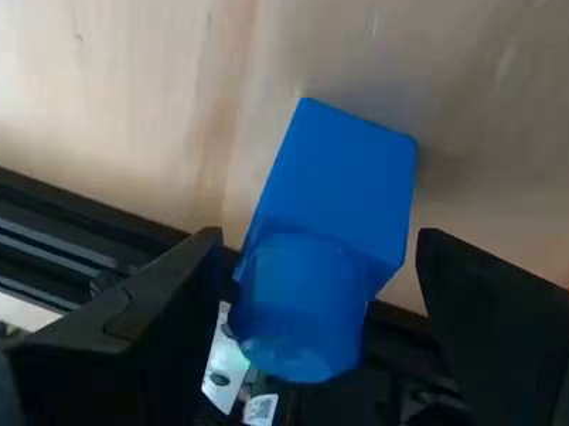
Q: how far is the hand from the blue block at the finger tips
(in centimeters)
A: about 2.3 cm
